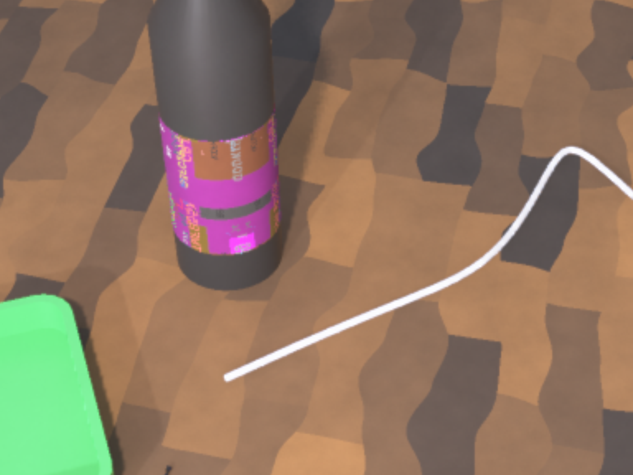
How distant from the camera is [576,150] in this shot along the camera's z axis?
124.7cm

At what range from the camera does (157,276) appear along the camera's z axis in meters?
1.144

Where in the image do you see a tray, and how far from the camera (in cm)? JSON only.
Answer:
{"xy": [2, 427], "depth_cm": 102.5}

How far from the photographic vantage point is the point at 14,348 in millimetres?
1083

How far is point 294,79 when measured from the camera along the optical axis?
1341mm

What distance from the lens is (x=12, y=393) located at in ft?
3.444

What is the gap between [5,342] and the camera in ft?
3.572

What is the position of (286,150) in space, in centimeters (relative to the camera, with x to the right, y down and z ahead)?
(-2.7, -7.9, 126.1)

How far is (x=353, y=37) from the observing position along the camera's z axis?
1.393 m

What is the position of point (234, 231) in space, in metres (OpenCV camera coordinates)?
(-0.064, -0.004, 1.087)

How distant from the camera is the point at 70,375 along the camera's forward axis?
3.483 feet
